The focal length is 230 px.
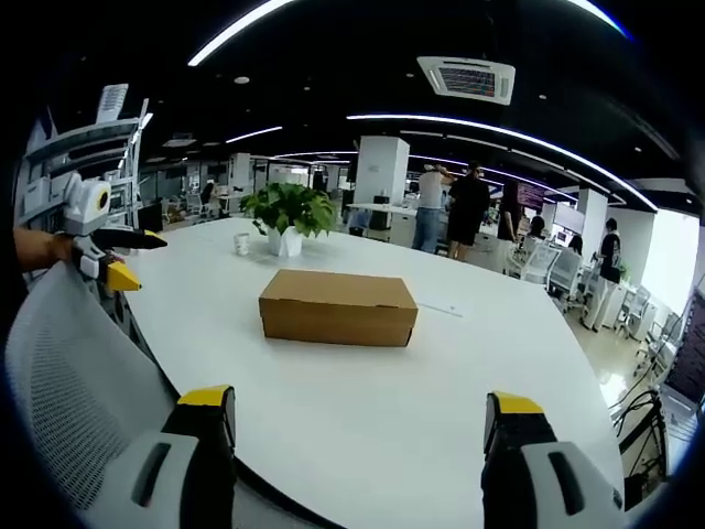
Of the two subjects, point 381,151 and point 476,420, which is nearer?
point 476,420

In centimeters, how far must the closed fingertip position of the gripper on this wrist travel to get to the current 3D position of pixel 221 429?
9.0

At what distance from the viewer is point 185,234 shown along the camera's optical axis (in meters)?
1.195

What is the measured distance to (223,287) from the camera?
61.0cm

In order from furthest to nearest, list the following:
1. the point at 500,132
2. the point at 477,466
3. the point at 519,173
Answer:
the point at 519,173
the point at 500,132
the point at 477,466

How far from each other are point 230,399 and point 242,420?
238 mm

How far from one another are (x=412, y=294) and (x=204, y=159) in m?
7.294

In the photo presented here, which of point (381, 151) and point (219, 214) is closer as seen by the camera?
point (219, 214)

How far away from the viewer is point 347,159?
5.518m

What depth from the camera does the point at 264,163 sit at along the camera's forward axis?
17.990ft

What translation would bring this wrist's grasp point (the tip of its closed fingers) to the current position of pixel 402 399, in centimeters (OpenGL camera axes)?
(5.7, -12.8, -20.5)

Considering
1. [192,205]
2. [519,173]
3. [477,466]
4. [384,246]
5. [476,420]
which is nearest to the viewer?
[477,466]

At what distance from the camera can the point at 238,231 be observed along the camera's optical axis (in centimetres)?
129.1

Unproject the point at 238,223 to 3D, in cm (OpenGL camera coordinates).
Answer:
(-92.1, 46.1, -155.7)

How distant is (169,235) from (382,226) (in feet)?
13.694

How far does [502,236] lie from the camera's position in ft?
7.910

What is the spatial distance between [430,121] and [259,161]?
14.977 feet

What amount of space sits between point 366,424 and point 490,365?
0.975ft

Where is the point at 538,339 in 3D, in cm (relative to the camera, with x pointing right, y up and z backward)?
(50.3, -15.8, -50.2)

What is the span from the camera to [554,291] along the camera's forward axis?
7.656ft

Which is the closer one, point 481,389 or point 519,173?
point 481,389

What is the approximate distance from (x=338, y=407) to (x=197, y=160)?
7504 mm

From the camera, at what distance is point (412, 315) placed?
1.399ft

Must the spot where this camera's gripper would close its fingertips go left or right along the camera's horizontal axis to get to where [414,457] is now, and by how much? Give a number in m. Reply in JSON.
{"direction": "right", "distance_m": 0.060}

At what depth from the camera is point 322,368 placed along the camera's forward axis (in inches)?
15.03

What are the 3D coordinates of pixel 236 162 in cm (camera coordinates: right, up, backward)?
(-349.0, 343.3, -526.2)

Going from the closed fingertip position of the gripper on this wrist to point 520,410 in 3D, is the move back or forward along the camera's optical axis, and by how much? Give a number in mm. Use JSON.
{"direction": "back", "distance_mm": 55}
